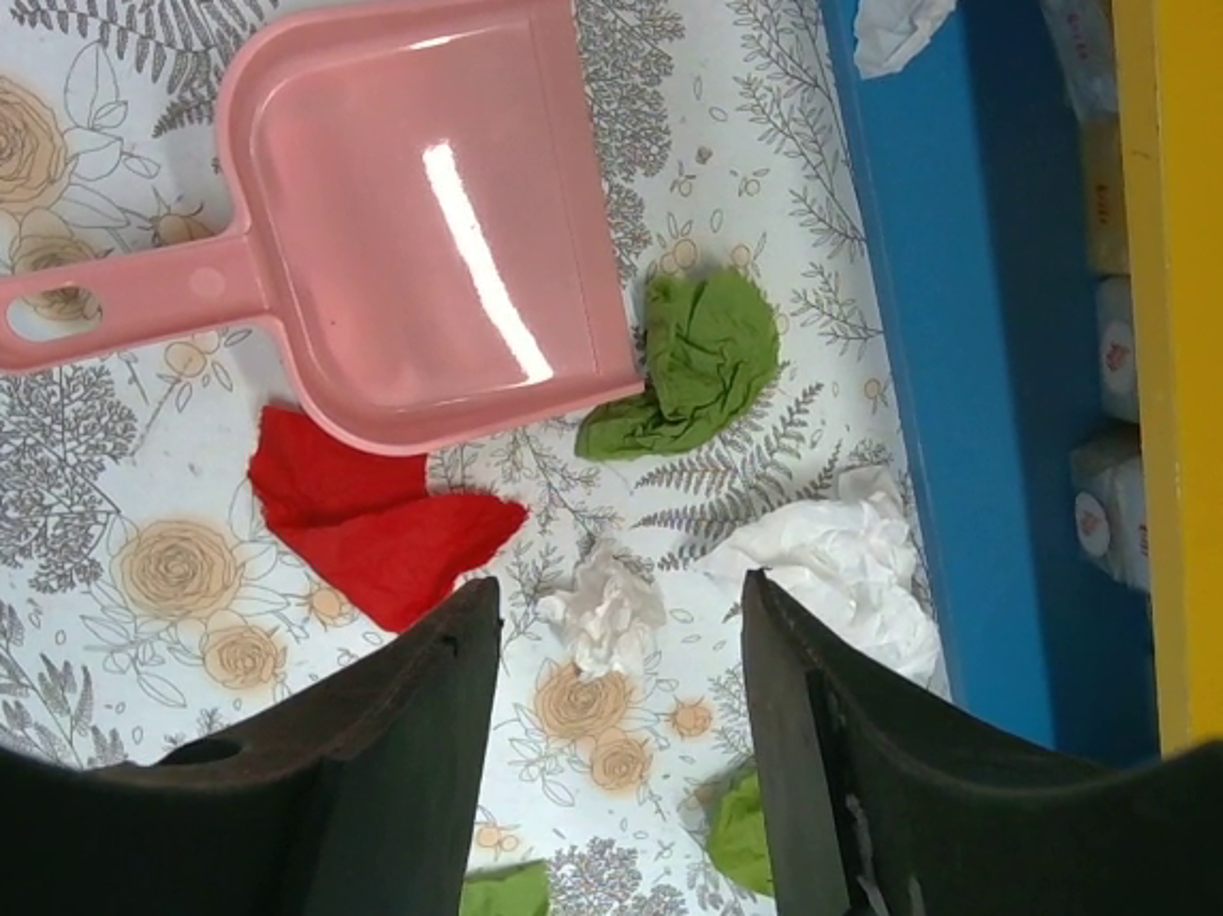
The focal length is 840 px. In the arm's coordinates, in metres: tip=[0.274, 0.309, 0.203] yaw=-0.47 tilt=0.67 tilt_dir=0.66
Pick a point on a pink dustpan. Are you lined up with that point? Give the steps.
Pink dustpan: at (417, 244)
Going straight down, the gripper lands at: (479, 423)
Error right in the image ≈ -0.017 m
Error up in the image ≈ 0.062 m
Image right, in the arm's axes = (cos(yaw), sin(yaw)) = (cos(-0.47), sin(-0.47)) = (0.892, -0.453)
Image up, in the arm's axes = (-sin(yaw), cos(yaw)) = (0.453, 0.892)
Move = error right × image right + error up × image up = -0.017 × (0.892, -0.453) + 0.062 × (0.453, 0.892) = (0.013, 0.063) m
New position = tip + move = (0.274, 0.309) + (0.013, 0.063) = (0.287, 0.372) m
Length of the move = √(0.013² + 0.063²) = 0.064 m
Lined up (within 0.02 m)? 0.064 ≥ 0.02, so no
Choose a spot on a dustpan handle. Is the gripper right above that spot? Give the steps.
Dustpan handle: at (188, 287)
Going straight down, the gripper lands at: (479, 423)
Error right in the image ≈ -0.087 m
Error up in the image ≈ 0.050 m
Image right, in the arm's axes = (cos(yaw), sin(yaw)) = (cos(-0.47), sin(-0.47)) = (0.892, -0.453)
Image up, in the arm's axes = (-sin(yaw), cos(yaw)) = (0.453, 0.892)
Move = error right × image right + error up × image up = -0.087 × (0.892, -0.453) + 0.050 × (0.453, 0.892) = (-0.055, 0.084) m
New position = tip + move = (0.274, 0.309) + (-0.055, 0.084) = (0.219, 0.393) m
Length of the move = √((-0.055)² + 0.084²) = 0.100 m
Lined up (within 0.02 m)? 0.100 ≥ 0.02, so no
